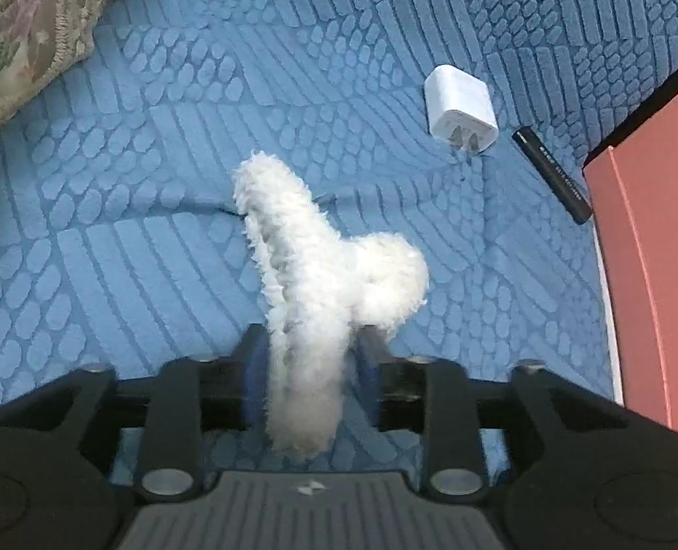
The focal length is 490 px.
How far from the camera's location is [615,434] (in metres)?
0.07

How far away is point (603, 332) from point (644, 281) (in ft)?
0.15

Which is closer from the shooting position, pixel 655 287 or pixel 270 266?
pixel 270 266

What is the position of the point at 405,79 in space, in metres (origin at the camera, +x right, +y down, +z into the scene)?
(0.044, -0.126, 0.298)

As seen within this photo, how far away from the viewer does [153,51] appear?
21.3 centimetres

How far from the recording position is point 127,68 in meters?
0.20

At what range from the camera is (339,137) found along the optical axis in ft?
0.82

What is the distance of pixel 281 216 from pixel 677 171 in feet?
0.94

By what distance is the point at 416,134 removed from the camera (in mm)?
281

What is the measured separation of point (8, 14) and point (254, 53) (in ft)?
0.48

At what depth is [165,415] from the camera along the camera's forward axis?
0.08 metres

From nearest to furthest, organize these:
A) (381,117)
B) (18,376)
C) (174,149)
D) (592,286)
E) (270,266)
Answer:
(18,376) → (270,266) → (174,149) → (381,117) → (592,286)

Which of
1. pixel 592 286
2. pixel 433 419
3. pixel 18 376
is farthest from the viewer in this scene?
pixel 592 286

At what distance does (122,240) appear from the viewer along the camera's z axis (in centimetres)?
17.2

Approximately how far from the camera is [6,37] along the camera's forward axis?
134 mm

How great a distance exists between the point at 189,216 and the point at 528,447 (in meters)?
0.16

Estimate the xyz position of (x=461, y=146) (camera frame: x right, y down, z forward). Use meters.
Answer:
(0.078, -0.079, 0.292)

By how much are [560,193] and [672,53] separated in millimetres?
141

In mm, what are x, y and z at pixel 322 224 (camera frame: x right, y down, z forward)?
(-6, -18, 171)

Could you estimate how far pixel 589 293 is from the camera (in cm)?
29.8

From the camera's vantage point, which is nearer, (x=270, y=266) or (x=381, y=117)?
(x=270, y=266)

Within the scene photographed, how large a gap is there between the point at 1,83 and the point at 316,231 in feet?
0.45

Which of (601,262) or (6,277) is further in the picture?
(601,262)
